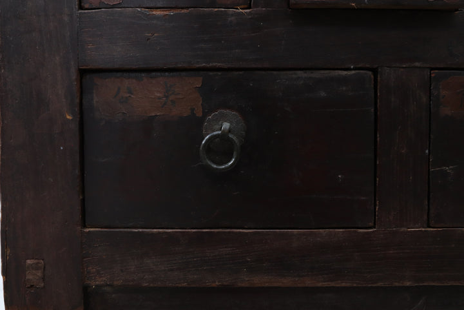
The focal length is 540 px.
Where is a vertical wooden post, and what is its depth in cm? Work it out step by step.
Location: (403, 148)
Opposite edges: (401, 227), (405, 69)
Span in the image = sqrt((405 - 401)**2 + (227 - 69)**2) = 158 px
True span ~ 11.3 cm
Depth = focal length * true span / span in the image = 540 * 11.3 / 158 = 38.6 cm
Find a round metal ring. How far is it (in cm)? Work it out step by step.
Location: (209, 161)
Opposite edges: (200, 149), (239, 153)
Span in the image = sqrt((239 - 200)**2 + (153 - 149)**2) = 39 px
True span ~ 2.7 cm
Depth = focal length * true span / span in the image = 540 * 2.7 / 39 = 37.4 cm
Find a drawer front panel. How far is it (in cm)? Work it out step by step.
Location: (271, 161)
Opposite edges: (86, 151), (372, 151)
Span in the image = 372 - 86 = 286 px
True span ~ 20.6 cm
Depth = focal length * true span / span in the image = 540 * 20.6 / 286 = 38.9 cm
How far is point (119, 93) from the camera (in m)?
0.39
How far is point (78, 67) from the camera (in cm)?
38.7
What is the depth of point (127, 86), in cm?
38.9
